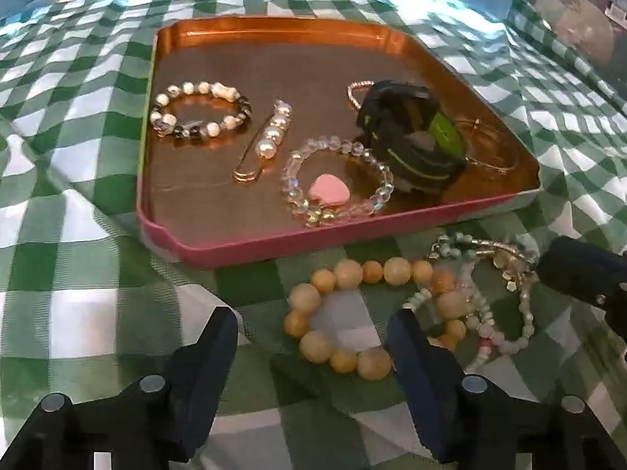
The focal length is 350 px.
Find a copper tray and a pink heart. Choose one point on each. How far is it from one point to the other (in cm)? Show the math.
Copper tray: pixel (197, 213), depth: about 16.6 cm
Pink heart: pixel (327, 190), depth: about 17.9 cm
Gap in the image plane: about 6.5 cm
Depth gap = 17.9 - 16.6 = 1.3 cm
Straight-line distance = sqrt(gap in the image plane^2 + depth gap^2) = sqrt(6.5^2 + 1.3^2) = 6.6 cm
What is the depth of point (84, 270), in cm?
13.2
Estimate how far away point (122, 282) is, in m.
0.133
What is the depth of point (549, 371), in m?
0.134
